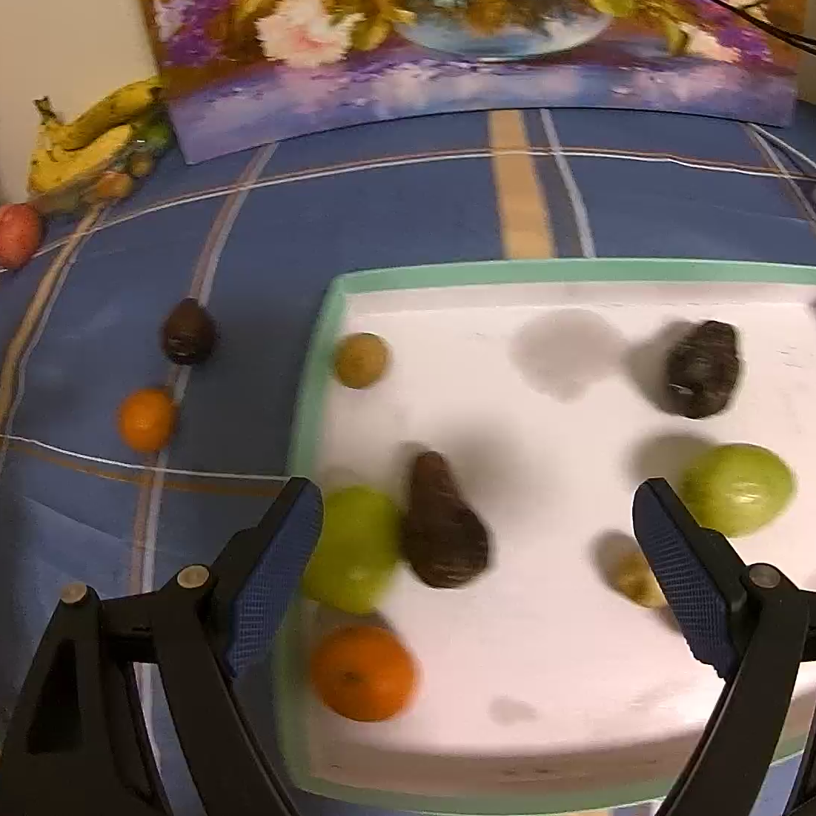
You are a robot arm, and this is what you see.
The tray at (560, 697), compared to the small round tan fruit at (363, 356), appears on the right side in the image.
Horizontal move in the image needed to bring the orange at (363, 674) to the tray at (560, 697): right.
toward the small round tan fruit at (363, 356), the camera-relative depth direction for the orange at (363, 674): farther
